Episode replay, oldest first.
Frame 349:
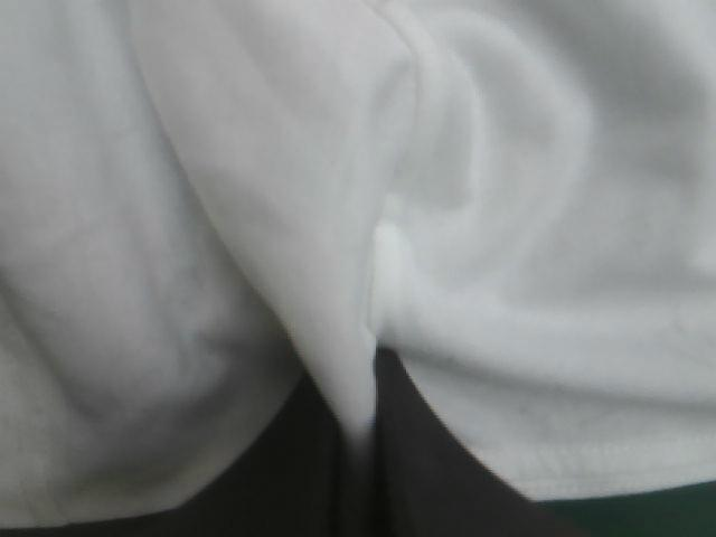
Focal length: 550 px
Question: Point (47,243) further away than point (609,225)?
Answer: no

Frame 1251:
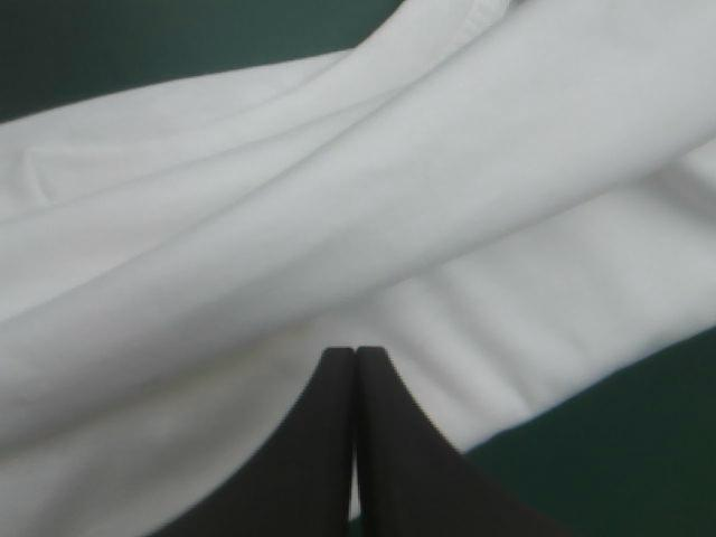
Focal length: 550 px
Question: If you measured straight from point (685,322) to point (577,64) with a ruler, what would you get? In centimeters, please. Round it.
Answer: 10

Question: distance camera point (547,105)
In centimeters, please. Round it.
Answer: 17

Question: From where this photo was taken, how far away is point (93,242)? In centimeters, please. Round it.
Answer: 16

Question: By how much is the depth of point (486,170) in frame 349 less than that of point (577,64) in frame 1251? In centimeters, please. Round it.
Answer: 5

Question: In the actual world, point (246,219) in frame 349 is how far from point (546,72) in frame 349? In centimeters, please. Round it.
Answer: 7

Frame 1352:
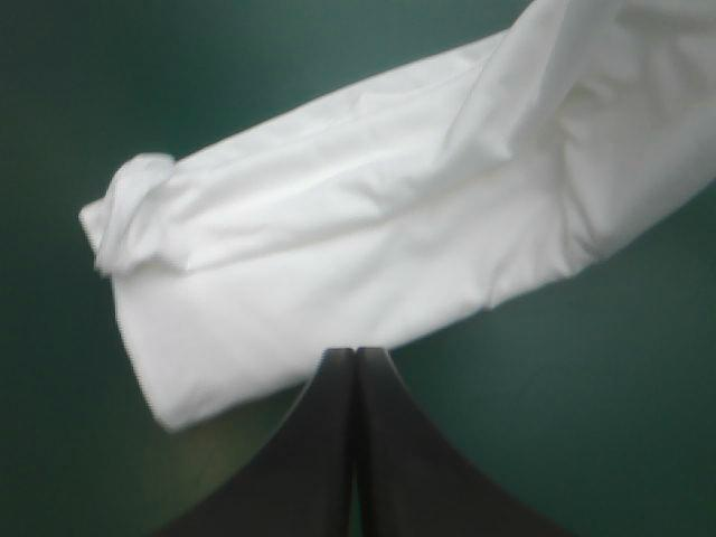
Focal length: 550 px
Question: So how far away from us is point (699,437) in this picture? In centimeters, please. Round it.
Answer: 28

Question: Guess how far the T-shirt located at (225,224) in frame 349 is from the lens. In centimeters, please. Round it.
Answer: 10

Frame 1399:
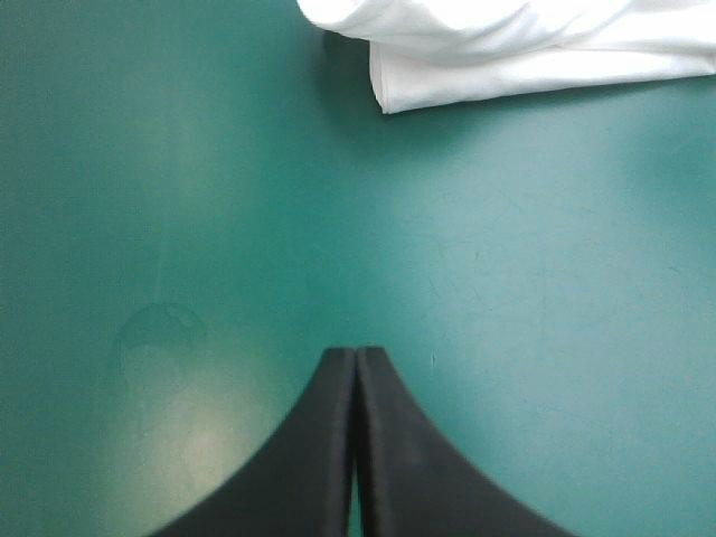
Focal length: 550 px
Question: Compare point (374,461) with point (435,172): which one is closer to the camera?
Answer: point (374,461)

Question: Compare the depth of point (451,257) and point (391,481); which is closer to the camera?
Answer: point (391,481)

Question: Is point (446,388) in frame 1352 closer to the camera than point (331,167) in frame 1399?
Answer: yes

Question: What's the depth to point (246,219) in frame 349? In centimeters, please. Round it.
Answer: 10

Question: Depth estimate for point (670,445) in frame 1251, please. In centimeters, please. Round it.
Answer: 20

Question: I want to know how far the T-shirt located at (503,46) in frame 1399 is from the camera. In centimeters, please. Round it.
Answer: 33

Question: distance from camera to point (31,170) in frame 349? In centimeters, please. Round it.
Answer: 10

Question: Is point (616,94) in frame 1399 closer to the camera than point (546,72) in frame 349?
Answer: no

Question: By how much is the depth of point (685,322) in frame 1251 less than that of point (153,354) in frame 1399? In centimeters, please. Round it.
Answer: 17

